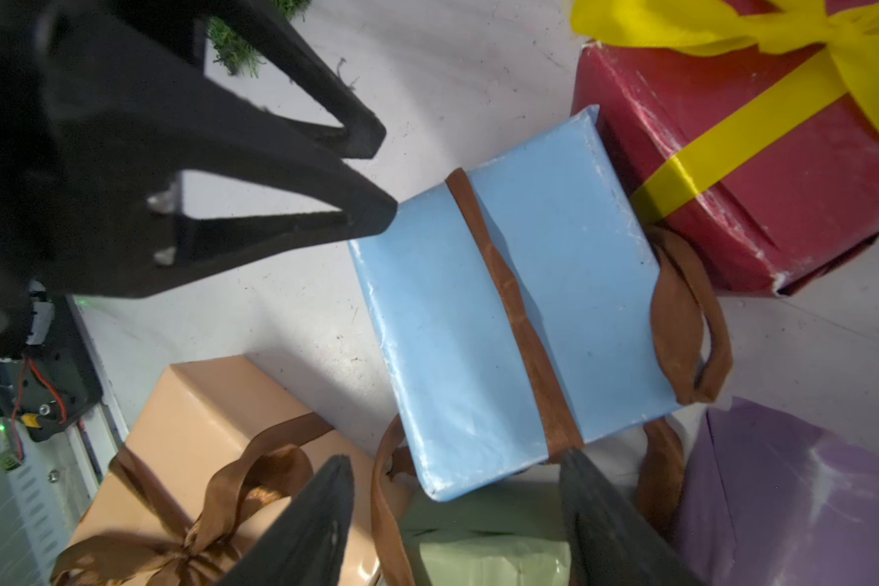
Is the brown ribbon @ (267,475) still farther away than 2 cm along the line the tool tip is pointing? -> Yes
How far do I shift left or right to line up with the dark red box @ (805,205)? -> Right: 14.2 cm
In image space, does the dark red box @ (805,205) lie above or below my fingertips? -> Above
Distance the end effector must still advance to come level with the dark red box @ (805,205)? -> About 7.2 cm
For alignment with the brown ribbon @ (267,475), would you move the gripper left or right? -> Left
